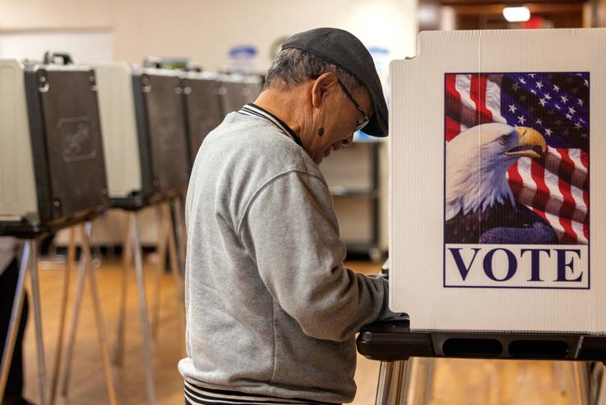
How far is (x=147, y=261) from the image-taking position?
26.1ft

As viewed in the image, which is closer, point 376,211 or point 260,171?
point 260,171

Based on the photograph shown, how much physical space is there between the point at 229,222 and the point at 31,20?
7.55 meters

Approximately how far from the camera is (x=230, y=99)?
17.4 feet

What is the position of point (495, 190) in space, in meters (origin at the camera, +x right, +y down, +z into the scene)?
(0.28, -0.02, 1.30)

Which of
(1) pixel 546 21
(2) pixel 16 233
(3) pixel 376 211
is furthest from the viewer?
(1) pixel 546 21

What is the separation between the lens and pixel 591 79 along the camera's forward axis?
4.27 ft

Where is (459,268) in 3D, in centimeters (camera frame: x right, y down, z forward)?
(23, 10, 132)

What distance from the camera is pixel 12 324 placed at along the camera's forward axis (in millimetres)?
3290

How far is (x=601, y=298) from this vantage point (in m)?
1.30

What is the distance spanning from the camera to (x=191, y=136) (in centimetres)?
445

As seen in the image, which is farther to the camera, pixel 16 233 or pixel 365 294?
pixel 16 233

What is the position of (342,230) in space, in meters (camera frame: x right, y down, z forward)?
(0.34, 0.24, 7.86)

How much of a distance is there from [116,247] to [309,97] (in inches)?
274

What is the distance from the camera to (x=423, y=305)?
4.35 feet

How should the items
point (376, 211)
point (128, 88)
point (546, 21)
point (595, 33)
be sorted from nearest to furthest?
1. point (595, 33)
2. point (128, 88)
3. point (376, 211)
4. point (546, 21)

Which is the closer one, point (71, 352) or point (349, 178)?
point (71, 352)

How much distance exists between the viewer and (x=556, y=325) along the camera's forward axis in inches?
51.5

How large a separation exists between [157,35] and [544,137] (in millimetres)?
7071

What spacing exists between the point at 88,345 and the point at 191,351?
11.9 feet

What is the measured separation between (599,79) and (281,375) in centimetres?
65

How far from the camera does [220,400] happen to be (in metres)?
1.45

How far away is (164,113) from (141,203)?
0.55 meters
